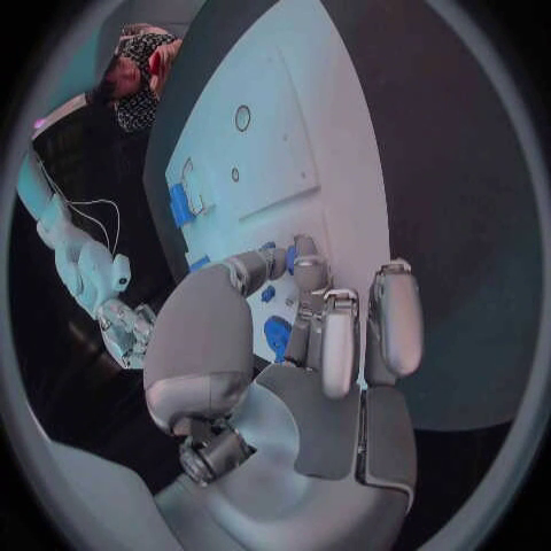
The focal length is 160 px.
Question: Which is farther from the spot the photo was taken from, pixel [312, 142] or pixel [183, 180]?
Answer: Pixel [183, 180]

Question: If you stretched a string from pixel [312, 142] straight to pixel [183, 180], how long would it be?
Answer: 8.9 in

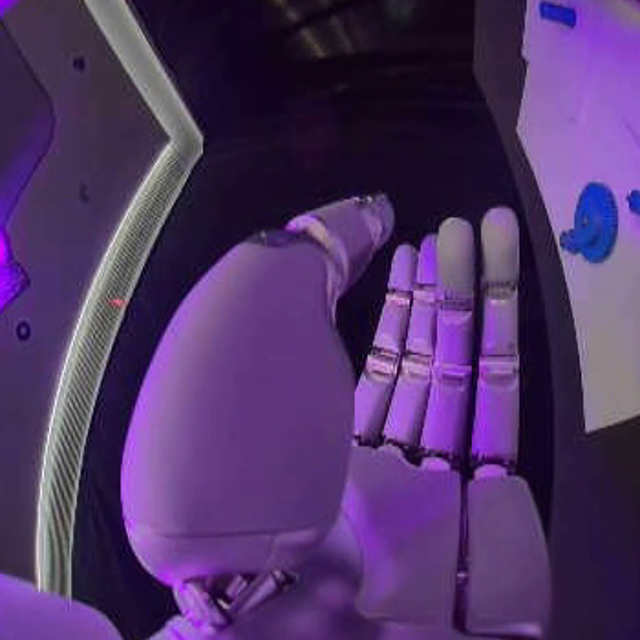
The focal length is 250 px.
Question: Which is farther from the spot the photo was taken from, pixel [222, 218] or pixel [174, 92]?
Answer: Pixel [174, 92]

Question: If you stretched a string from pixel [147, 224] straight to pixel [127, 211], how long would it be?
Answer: 6.1 in

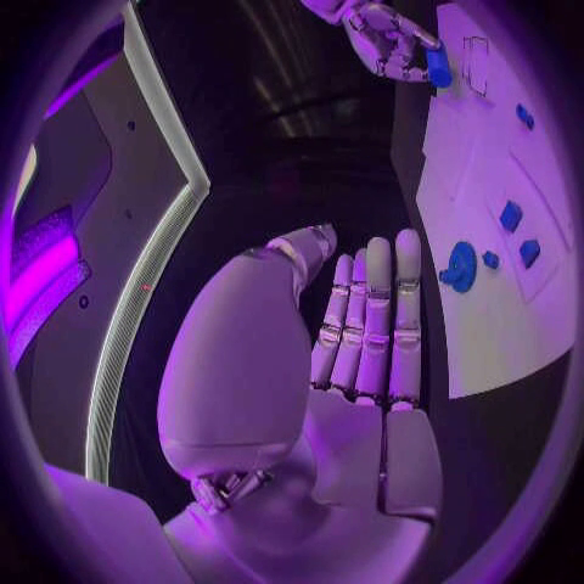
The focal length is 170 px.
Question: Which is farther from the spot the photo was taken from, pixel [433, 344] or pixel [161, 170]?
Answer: Pixel [161, 170]

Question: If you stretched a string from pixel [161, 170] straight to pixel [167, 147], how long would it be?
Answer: 8.5 in

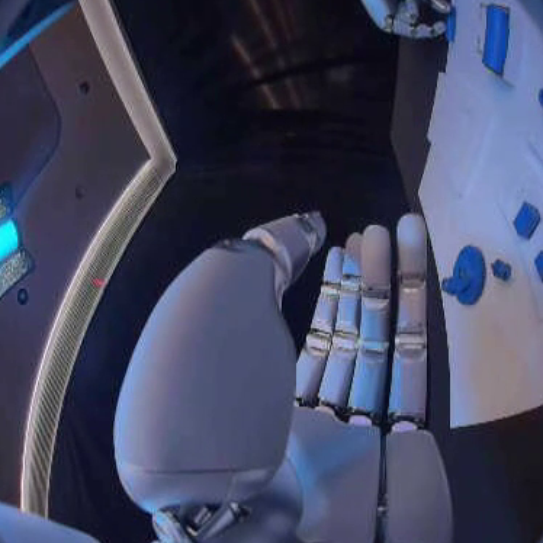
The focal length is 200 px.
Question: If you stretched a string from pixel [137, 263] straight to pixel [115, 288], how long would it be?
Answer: 9.0 in

